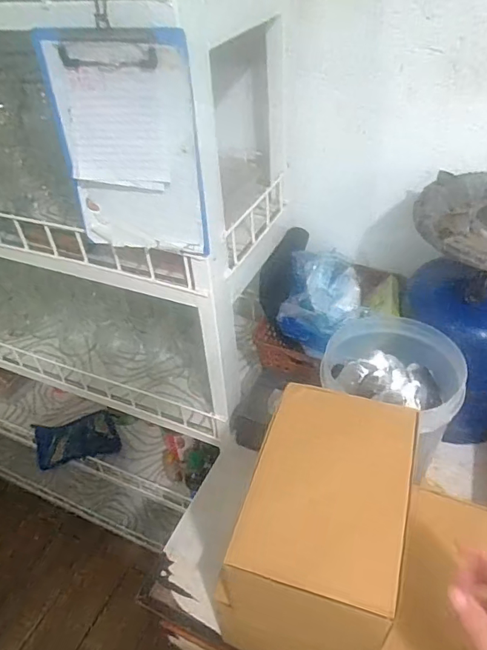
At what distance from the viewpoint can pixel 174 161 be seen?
1.597 feet

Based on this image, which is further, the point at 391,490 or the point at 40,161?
the point at 40,161

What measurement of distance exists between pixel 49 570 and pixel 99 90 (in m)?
1.412

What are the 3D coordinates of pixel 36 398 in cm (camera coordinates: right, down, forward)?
(-55.8, 19.8, 131.2)

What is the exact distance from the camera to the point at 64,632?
1337mm

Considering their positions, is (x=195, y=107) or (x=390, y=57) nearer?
(x=195, y=107)

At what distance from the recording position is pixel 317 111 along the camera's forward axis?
0.756 m

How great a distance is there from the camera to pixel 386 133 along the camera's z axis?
0.753m

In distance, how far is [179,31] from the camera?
0.414m

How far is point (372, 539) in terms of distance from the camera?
15.91 inches

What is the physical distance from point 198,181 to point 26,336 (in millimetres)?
716

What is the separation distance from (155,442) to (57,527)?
54.9 centimetres

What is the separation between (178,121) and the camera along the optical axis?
46.0cm

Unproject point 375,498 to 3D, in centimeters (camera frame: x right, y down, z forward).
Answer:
(11.7, 15.4, 43.2)

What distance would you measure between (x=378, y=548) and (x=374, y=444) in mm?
101

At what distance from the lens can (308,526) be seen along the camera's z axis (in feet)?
1.377

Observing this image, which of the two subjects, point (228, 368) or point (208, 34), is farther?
point (228, 368)

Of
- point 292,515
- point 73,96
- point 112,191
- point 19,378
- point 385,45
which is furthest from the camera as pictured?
point 19,378

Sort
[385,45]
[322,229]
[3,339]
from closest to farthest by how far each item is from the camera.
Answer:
[385,45] → [322,229] → [3,339]

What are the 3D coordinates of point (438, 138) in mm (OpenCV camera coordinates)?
(290, -277, 725)

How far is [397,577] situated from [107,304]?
0.763 meters

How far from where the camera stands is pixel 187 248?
0.555 m
